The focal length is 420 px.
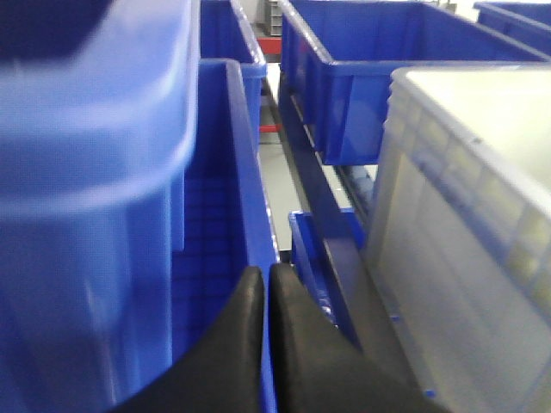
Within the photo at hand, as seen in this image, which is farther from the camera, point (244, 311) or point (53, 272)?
point (53, 272)

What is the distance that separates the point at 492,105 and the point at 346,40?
0.618 m

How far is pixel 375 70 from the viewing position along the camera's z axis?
57.1 centimetres

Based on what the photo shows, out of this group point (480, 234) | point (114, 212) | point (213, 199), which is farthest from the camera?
point (213, 199)

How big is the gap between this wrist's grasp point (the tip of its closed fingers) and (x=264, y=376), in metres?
0.058

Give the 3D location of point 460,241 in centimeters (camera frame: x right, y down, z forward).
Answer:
(13.0, 3.6, 28.6)

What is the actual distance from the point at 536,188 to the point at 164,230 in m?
0.191

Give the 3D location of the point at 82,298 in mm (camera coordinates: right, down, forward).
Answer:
(-60, 36, 141)

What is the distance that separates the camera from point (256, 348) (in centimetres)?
8.4

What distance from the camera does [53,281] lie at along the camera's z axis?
133 millimetres

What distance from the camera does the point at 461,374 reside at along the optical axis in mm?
299

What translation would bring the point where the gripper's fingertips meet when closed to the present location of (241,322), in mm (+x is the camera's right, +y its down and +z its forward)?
(-5, -3, -34)

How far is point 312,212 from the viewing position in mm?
518

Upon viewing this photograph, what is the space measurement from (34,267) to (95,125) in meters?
0.058

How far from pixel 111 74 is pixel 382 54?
971 millimetres

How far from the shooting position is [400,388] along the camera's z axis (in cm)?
6.5

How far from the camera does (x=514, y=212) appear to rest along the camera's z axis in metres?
0.227

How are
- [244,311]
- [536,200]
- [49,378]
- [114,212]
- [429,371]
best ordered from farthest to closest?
[429,371]
[536,200]
[49,378]
[114,212]
[244,311]

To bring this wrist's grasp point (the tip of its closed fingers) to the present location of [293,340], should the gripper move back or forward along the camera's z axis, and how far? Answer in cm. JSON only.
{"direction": "back", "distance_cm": 4.0}

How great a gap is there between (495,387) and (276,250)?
0.159m

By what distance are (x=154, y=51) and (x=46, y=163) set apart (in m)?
0.049

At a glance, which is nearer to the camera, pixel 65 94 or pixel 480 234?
pixel 65 94

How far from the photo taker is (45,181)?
0.099m

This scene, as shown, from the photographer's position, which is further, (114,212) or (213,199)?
(213,199)

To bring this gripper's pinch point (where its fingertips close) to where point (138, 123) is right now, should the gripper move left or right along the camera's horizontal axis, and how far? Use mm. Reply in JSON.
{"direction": "left", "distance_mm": 30}

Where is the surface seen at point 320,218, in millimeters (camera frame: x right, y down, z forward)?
(67, 36, 509)

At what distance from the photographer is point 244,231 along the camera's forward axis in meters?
0.259
